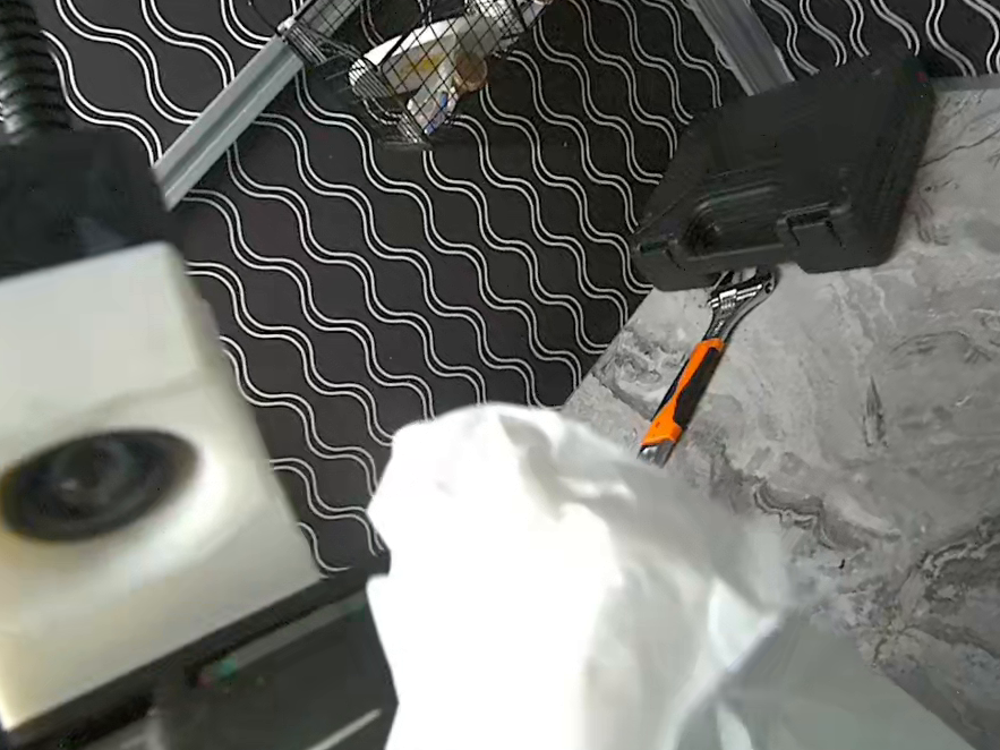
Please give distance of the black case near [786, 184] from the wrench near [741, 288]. 3.7 inches
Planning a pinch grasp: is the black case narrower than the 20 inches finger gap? yes
